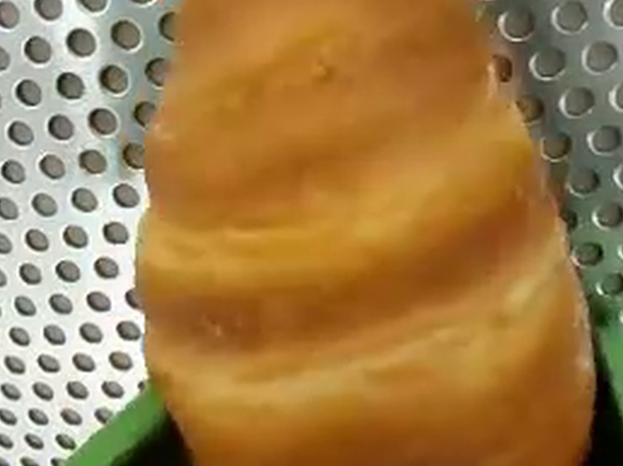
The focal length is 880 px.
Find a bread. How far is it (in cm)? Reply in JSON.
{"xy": [351, 249], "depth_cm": 9.7}
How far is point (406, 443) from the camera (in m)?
0.10
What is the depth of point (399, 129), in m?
0.10
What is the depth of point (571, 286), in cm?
11.2
